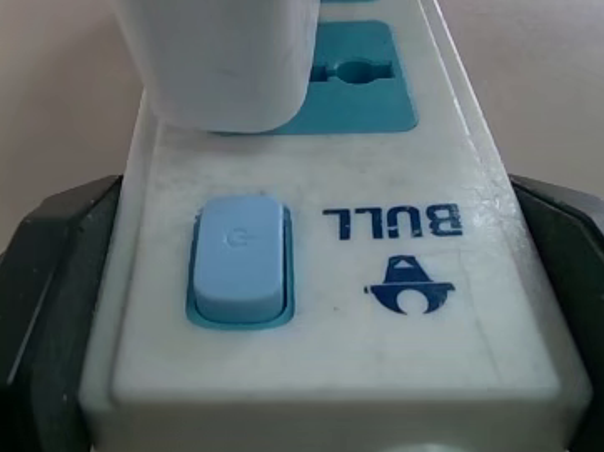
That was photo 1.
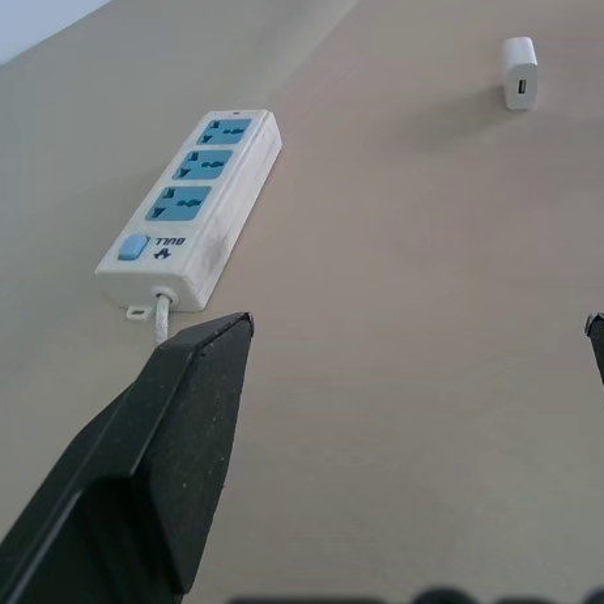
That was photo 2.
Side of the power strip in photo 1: right.
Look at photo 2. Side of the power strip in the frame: left.
